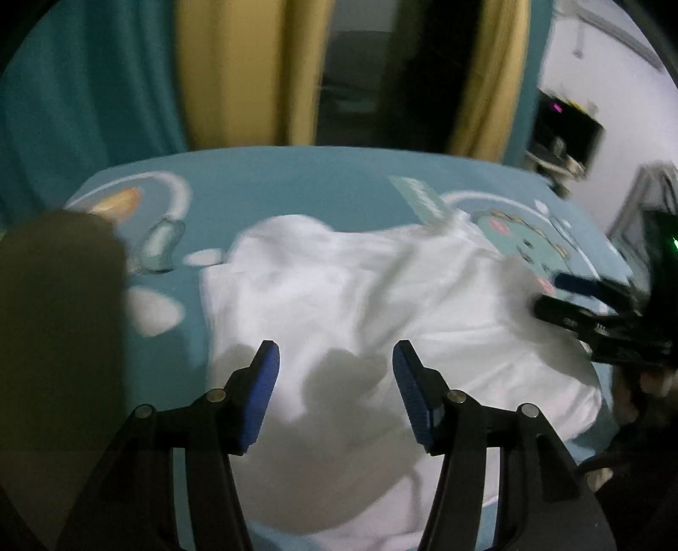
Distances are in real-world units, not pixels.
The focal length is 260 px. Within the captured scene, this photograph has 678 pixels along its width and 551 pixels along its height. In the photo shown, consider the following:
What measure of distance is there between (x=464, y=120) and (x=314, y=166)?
76.1 cm

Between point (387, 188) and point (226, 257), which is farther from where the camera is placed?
point (387, 188)

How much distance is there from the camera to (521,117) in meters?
0.735

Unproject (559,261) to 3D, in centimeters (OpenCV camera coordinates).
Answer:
(34.0, -2.8, 28.8)

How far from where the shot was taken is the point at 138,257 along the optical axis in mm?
210

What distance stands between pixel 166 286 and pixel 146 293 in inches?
0.84

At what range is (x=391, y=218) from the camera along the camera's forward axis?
0.298 meters

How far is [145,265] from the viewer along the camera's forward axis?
0.674 feet

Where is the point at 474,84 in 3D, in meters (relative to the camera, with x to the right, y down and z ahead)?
(0.497, -0.702, 0.640)

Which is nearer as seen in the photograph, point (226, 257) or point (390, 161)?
point (226, 257)

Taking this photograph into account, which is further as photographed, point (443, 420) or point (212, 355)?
point (212, 355)

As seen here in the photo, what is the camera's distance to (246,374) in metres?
0.089

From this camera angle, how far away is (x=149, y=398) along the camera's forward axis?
0.428ft

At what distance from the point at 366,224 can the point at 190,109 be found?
41.6 cm

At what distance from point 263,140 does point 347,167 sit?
189 mm

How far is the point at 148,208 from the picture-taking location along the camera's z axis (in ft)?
0.867

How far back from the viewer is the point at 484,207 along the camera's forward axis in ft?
1.155

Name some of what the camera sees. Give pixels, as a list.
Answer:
- white garment (339, 305)
- dark olive cloth (55, 318)
